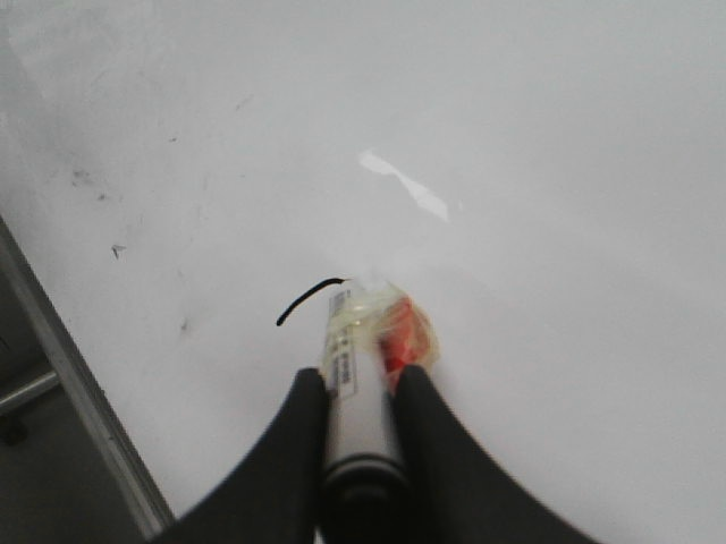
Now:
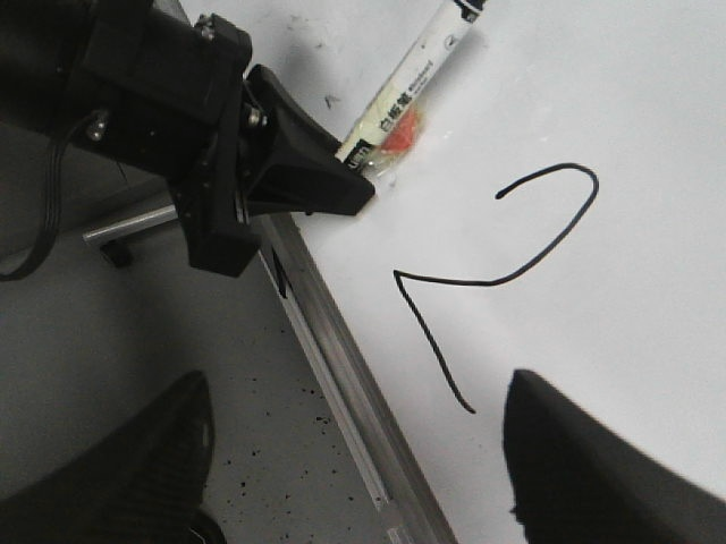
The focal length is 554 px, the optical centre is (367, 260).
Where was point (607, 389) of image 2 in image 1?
hidden
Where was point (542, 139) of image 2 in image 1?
[305, 259]
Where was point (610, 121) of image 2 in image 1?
[357, 232]
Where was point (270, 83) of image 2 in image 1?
moved
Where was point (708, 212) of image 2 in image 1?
[454, 307]
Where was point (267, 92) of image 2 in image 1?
moved
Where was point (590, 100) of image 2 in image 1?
[337, 214]
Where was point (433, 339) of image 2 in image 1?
hidden
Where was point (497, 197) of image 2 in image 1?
[278, 324]
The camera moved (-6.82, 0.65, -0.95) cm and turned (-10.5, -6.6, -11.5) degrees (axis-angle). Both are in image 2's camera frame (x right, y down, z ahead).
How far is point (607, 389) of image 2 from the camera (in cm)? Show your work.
Same point in image 1: hidden, so can't triangulate
Depth ≈ 21.4 cm
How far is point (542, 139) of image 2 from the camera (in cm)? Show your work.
Same point in image 1: (305, 259)
Lens distortion: small
Corrected for the turn = (305, 259) rotated by (10.5, 6.6, 11.5) degrees = (380, 151)
Shift in x = 380 - 542 = -162 px
Pixels from centre = 380 - 367 = 13 px
Depth = (focal length · move right - pixels from centre · move ahead) / shift = (554 · (-6.82) - 13 · (-0.95)) / (-162) = (-3778.28 - (-12.35)) / (-162) = -3765.93 / (-162) = 23.2 cm
